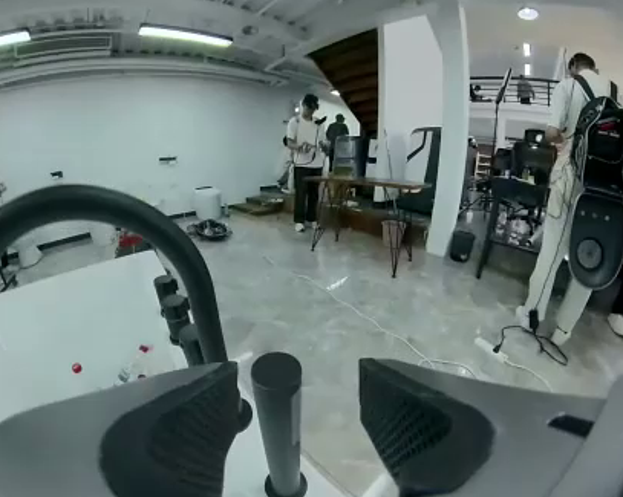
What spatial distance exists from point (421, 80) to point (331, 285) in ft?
9.885

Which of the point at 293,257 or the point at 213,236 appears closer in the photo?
the point at 293,257

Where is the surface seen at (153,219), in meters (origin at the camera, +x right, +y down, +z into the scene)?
(-0.112, -0.021, 0.144)

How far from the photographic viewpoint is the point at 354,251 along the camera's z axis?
8.010ft

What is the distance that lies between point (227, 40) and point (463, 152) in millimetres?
3168

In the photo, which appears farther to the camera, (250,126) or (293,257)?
(250,126)

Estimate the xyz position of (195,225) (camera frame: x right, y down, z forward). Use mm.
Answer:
(-1542, -310, 2857)

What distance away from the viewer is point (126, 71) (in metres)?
2.509

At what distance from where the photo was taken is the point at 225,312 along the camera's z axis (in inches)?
55.72

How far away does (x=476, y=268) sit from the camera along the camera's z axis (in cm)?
206.3

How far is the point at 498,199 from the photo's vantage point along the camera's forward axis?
1.614 meters

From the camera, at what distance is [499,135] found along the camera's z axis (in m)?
5.756

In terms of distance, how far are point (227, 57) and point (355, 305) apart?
185.94 inches

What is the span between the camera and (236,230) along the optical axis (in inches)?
124.82

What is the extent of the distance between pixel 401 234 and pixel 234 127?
12.450 ft

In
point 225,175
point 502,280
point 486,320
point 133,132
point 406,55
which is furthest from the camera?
point 225,175

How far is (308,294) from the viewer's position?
1648 mm
